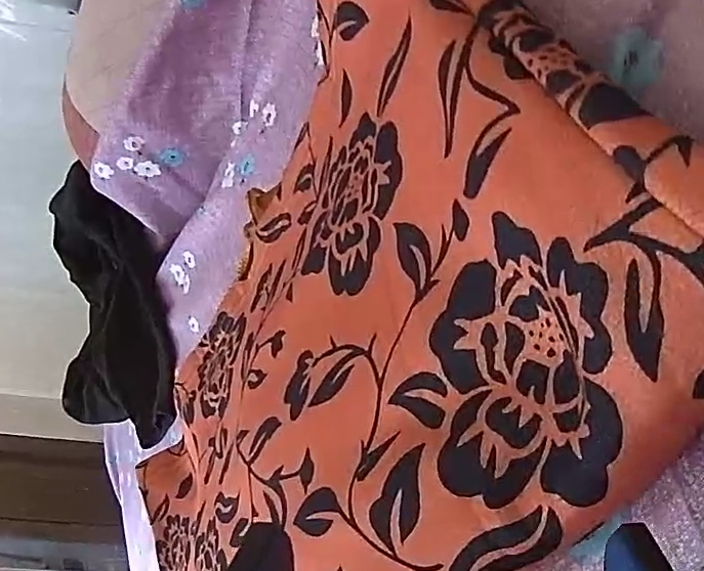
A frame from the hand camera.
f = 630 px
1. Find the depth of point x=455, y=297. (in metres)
0.168 m
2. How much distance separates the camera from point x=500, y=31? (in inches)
5.9 in
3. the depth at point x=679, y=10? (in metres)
0.140 m
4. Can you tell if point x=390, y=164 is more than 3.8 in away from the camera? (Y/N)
Y
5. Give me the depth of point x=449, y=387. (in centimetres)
16.6 cm
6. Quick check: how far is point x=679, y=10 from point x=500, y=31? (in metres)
0.049 m
